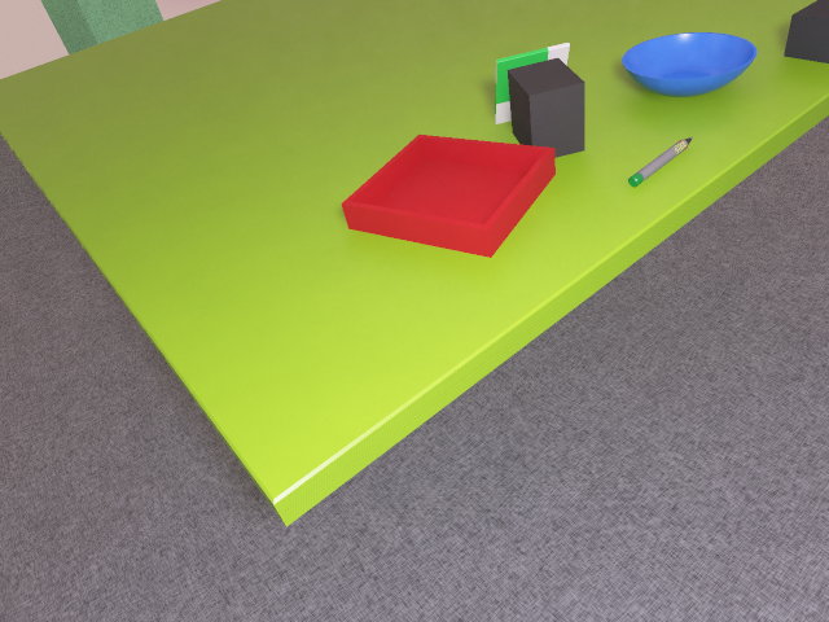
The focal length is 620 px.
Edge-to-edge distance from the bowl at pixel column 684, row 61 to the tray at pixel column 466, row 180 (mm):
162
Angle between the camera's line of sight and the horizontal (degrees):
40
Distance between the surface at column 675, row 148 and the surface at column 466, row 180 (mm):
201
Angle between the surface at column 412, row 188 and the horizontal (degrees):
0
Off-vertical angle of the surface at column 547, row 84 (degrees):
88
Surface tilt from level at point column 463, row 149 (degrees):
90
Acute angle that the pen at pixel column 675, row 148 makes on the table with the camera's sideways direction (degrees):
41
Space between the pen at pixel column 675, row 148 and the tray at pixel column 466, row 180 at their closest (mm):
72
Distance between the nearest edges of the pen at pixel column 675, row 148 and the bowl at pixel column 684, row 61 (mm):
75
